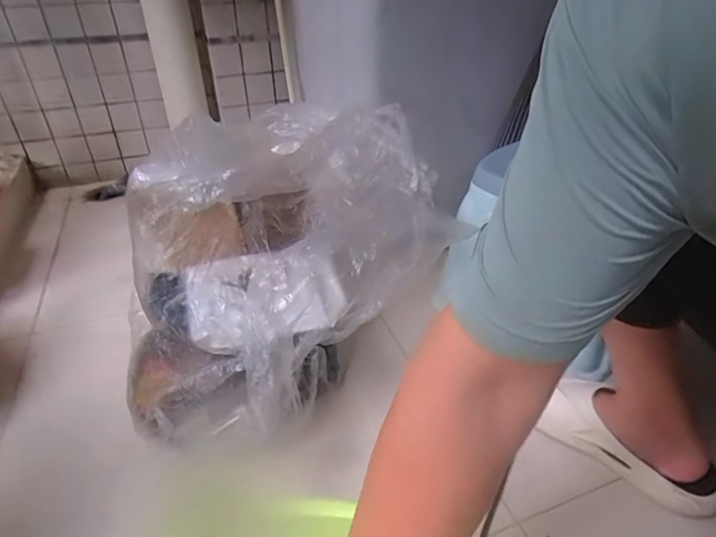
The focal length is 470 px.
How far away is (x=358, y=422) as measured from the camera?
650mm

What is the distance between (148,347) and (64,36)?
91.5cm

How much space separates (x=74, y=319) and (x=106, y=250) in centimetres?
23.6

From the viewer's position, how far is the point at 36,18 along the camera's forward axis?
110.8 cm

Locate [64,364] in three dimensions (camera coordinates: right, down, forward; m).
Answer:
(-0.498, 0.163, 0.799)

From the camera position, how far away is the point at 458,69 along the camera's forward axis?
918 millimetres

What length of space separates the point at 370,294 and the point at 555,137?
378 millimetres

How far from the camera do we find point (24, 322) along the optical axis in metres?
0.845

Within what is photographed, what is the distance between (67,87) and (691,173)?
1376 millimetres

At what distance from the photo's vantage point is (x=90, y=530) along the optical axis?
1.693 feet

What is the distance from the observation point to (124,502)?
0.532 meters

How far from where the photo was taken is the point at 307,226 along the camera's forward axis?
2.143 feet

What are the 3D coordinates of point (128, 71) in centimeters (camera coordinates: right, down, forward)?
(-58.6, -50.3, 120.3)

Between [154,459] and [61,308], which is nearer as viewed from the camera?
[154,459]

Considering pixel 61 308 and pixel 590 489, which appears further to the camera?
pixel 61 308

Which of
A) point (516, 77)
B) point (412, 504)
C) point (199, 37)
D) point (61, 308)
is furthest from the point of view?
point (199, 37)

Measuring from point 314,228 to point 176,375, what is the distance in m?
0.262

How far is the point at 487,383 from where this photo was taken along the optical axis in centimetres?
28.2

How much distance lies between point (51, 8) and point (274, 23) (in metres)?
0.516

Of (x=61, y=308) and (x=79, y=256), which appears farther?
(x=79, y=256)

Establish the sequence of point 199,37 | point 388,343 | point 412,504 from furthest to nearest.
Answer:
point 199,37, point 388,343, point 412,504

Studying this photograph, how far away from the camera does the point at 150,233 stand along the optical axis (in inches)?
21.93

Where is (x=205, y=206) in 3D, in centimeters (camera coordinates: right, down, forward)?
(-18.1, -7.3, 55.7)
